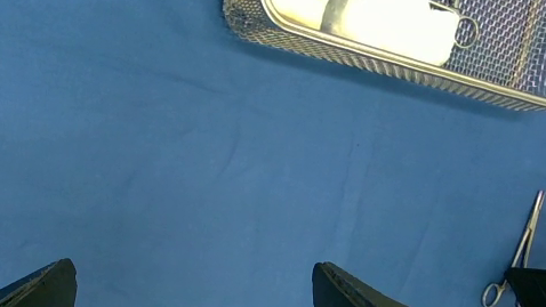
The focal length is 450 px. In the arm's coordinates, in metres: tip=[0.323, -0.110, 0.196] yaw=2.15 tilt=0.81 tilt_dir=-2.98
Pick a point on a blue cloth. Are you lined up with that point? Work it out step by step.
Blue cloth: pixel (56, 98)
Spot straight below the gripper: (105, 202)
Gap right in the image ≈ -0.030 m
Gap up in the image ≈ 0.069 m
Image right, in the arm's axes = (cos(yaw), sin(yaw)) = (cos(2.15), sin(2.15)) = (-0.547, 0.837)
Image up, in the arm's axes = (-sin(yaw), cos(yaw)) = (-0.837, -0.547)
Move = gap right × image right + gap up × image up = -0.030 × (-0.547, 0.837) + 0.069 × (-0.837, -0.547) = (-0.041, -0.063) m
New position = tip + move = (0.323, -0.110) + (-0.041, -0.063) = (0.282, -0.173) m
Distance to move = √((-0.041)² + (-0.063)²) = 0.075 m
Lined up (within 0.02 m)? 0.075 ≥ 0.02, so no
